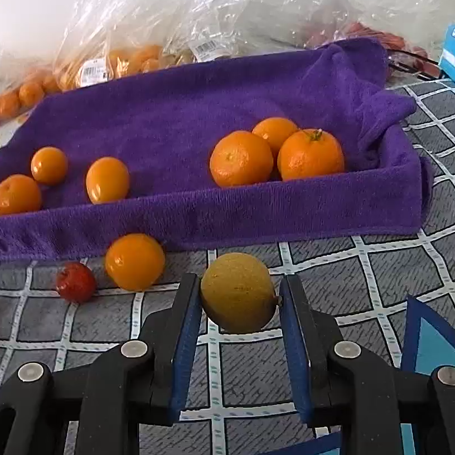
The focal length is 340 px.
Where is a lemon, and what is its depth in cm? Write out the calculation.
Pixel: (235, 284)
Endpoints: (232, 252), (244, 333)
Size in pixels = sqrt((244 - 232)^2 + (333 - 252)^2) = 82 px
True size: about 2.8 cm
Distance from the camera = focal length * true size / size in pixels = 340 * 2.8 / 82 = 11.6 cm
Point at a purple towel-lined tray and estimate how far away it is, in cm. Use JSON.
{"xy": [164, 120], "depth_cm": 31.8}
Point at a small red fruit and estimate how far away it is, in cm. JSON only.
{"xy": [74, 284], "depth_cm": 17.2}
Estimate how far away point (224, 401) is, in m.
0.13
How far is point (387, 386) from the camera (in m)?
0.06
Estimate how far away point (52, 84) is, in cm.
43.7
